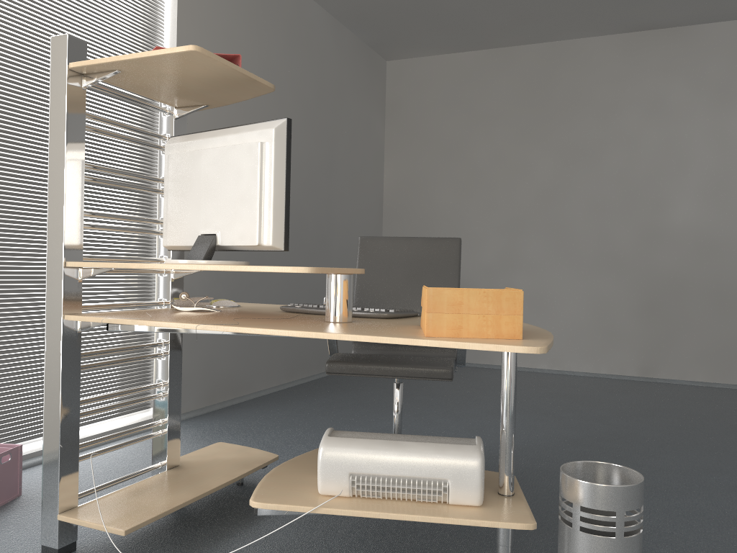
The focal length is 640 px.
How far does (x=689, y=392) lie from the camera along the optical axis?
16.3 feet

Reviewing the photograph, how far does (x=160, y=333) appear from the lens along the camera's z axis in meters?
2.35

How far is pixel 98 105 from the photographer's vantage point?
10.4 feet

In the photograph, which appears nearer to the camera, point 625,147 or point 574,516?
point 574,516

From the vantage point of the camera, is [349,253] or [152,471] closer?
[152,471]

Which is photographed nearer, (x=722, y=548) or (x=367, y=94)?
(x=722, y=548)

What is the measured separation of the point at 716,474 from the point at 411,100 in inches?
176

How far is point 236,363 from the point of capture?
4178 millimetres

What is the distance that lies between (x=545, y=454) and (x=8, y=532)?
2302 millimetres

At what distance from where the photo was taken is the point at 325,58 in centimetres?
521

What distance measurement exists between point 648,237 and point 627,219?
225 mm

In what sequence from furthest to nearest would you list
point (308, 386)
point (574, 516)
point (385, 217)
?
point (385, 217)
point (308, 386)
point (574, 516)

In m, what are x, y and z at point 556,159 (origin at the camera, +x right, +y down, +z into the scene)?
(1.70, -1.05, 5.75)

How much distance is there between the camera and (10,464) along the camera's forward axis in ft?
7.74

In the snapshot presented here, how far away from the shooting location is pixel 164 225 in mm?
2057

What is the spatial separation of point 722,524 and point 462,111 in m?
4.54

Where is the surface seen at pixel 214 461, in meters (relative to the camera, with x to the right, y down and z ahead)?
(-0.59, 0.71, 2.45)

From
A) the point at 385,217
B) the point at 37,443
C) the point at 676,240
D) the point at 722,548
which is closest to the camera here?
the point at 722,548

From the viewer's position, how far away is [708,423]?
3912mm

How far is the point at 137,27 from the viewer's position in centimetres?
340

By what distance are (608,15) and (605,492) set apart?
465 centimetres

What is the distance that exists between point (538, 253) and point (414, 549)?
4176 millimetres

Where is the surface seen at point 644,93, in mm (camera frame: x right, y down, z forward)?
(2362, -1561, 5462)
